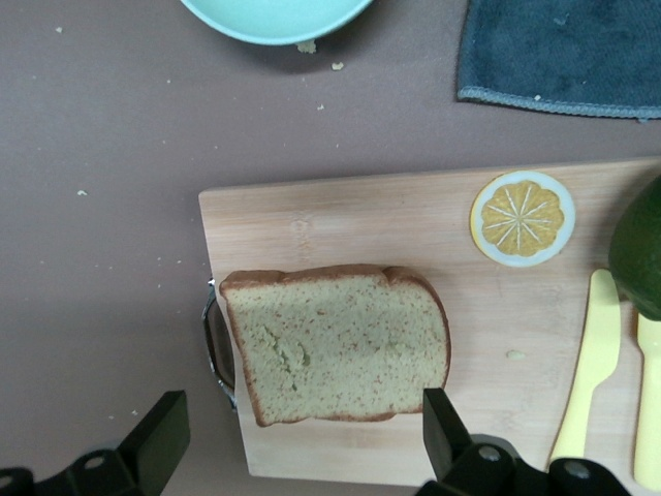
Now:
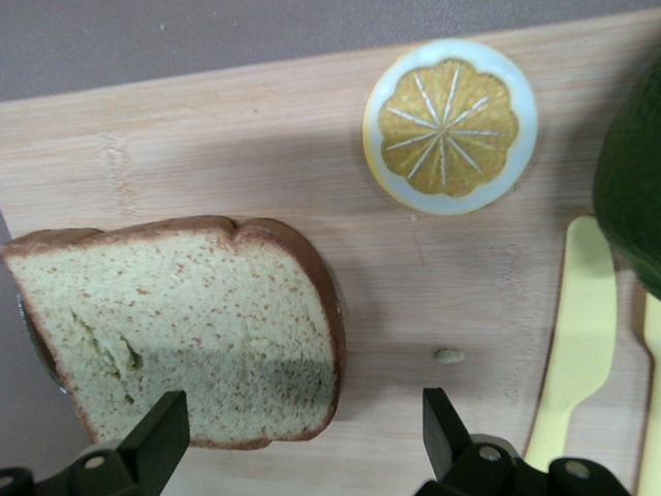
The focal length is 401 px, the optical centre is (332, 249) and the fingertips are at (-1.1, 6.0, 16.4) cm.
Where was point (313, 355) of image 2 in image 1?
[433, 354]
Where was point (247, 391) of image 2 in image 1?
[384, 379]
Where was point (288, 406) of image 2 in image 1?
[411, 389]
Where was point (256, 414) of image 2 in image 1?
[388, 395]
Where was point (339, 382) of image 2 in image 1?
[448, 371]
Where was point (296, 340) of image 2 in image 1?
[423, 344]
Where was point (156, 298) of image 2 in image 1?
[330, 317]
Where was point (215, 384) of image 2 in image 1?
[362, 375]
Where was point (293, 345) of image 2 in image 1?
[421, 347]
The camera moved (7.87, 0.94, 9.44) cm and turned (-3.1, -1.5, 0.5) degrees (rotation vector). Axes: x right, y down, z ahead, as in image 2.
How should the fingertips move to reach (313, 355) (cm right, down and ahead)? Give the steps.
In image 1: (433, 354)
Lens distortion: small
Without the rotation = (433, 354) rotated by (3.1, 1.5, -0.5) degrees = (444, 331)
Disparity in x = 444 - 313 = 131 px
Pixels from centre = 444 - 332 = 112 px
Depth = (focal length × move right - pixels from centre × move ahead) / disparity = (401 × 7.87 - 112 × 9.44) / 131 = (3155.87 - 1057.28) / 131 = 2098.59 / 131 = 16.0 cm
Right of the camera = (x - centre x) × depth / focal length = (313 - 332) × 16.0 / 401 = -0.8 cm
Down from the camera = (y - centre y) × depth / focal length = (355 - 249) × 16.0 / 401 = 4.2 cm
From the fingertips = (right, down, depth) - fingertips = (-0.8, 4.2, 16.0) - (-1.1, 6.0, 16.4) = (0.3, -1.8, -0.4) cm
Would closing now pinch that exact spot? maybe
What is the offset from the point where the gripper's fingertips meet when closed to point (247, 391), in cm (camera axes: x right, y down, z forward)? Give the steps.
In image 1: (384, 379)
Lens distortion: small
Without the rotation = (384, 379) rotated by (3.1, 1.5, -0.5) degrees = (395, 355)
Disparity in x = 395 - 247 = 148 px
Pixels from centre = 395 - 332 = 63 px
Depth = (focal length × move right - pixels from centre × move ahead) / disparity = (401 × 7.87 - 63 × 9.44) / 148 = (3155.87 - 594.72) / 148 = 2561.15 / 148 = 17.3 cm
Right of the camera = (x - centre x) × depth / focal length = (247 - 332) × 17.3 / 401 = -3.7 cm
Down from the camera = (y - centre y) × depth / focal length = (391 - 249) × 17.3 / 401 = 6.1 cm
From the fingertips = (right, down, depth) - fingertips = (-3.7, 6.1, 17.3) - (-1.1, 6.0, 16.4) = (-2.6, 0.1, 0.9) cm
Would closing now pinch that exact spot? maybe
